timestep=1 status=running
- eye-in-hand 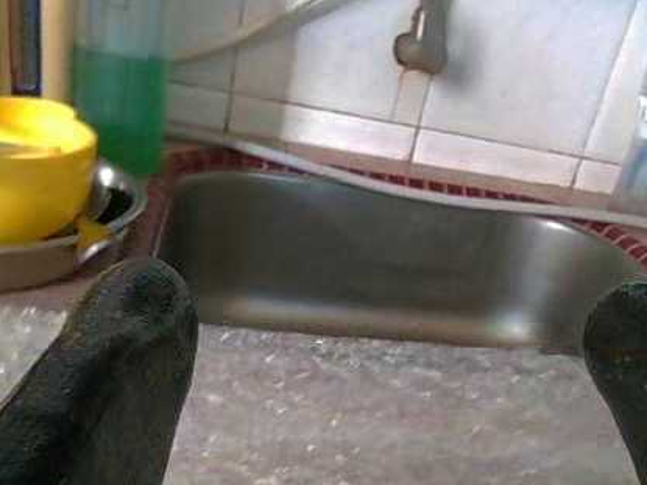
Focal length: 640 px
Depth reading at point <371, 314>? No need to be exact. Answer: 24 inches.
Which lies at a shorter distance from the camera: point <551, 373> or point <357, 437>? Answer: Point <357, 437>.
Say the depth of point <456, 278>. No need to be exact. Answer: 24 inches.
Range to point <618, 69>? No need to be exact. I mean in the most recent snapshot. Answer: 26 inches.
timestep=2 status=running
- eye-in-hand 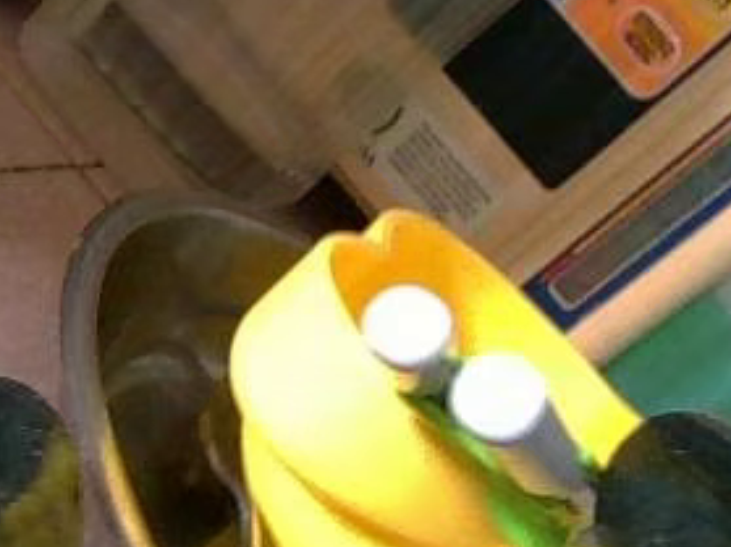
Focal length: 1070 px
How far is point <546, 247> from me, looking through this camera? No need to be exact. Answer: 12 inches.
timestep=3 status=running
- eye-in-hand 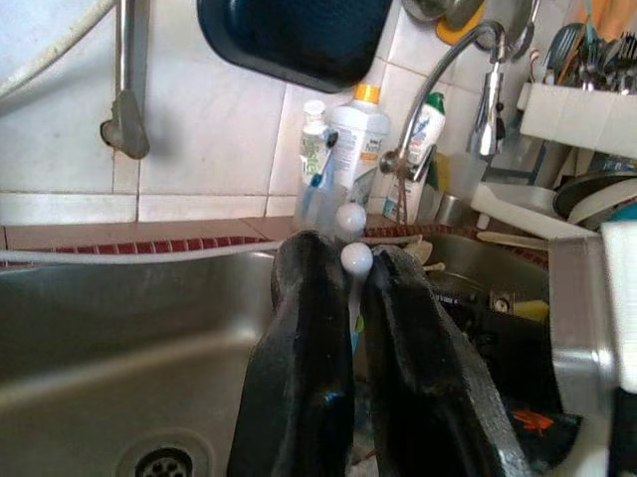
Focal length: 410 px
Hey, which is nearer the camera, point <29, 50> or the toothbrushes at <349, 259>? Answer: The toothbrushes at <349, 259>.
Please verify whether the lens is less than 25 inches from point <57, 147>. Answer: Yes.
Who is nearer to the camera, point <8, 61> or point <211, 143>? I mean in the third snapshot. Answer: Point <8, 61>.
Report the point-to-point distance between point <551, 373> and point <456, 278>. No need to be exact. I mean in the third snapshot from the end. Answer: 14 inches.
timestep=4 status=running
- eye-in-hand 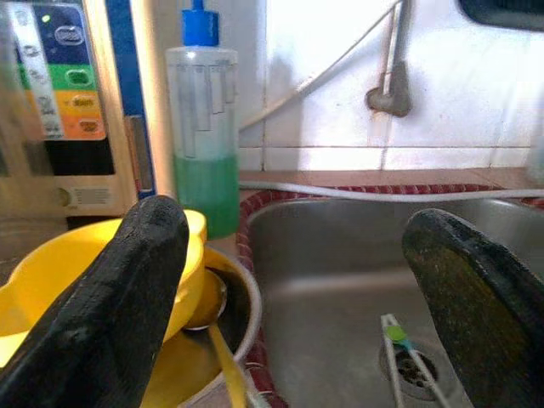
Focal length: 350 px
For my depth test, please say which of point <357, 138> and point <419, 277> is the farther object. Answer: Point <357, 138>.
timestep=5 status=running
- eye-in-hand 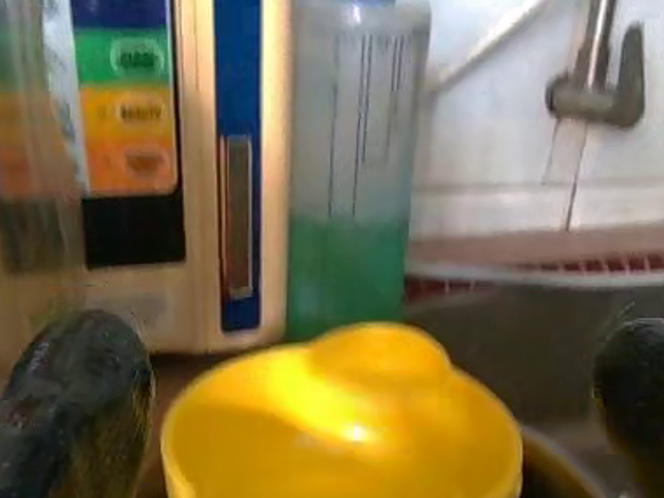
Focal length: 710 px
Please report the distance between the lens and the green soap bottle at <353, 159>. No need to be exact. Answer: 12 inches.
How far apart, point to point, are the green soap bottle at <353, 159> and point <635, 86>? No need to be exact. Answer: 11 inches.
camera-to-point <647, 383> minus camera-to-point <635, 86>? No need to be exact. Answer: -16 inches.
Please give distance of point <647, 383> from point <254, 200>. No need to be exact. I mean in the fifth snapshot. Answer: 9 inches.
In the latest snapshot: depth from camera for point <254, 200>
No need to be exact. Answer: 12 inches.
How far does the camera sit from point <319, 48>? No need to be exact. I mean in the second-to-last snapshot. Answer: 18 inches.
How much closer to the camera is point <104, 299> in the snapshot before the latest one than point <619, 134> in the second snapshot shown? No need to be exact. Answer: 9 inches.
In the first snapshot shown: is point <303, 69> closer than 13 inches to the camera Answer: No.
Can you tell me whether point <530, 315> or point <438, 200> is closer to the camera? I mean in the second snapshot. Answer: Point <530, 315>.
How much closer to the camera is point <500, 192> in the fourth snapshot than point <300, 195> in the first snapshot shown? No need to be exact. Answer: 4 inches.
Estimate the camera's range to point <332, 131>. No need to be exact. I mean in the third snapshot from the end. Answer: 20 inches.
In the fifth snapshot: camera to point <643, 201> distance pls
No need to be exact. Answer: 24 inches.
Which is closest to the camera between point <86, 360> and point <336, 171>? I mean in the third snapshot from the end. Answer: Point <86, 360>.
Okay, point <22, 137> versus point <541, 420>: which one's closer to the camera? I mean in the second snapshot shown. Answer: Point <541, 420>.
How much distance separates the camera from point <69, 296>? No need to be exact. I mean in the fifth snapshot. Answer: 11 inches.
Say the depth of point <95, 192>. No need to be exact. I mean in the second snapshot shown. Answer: 10 inches.
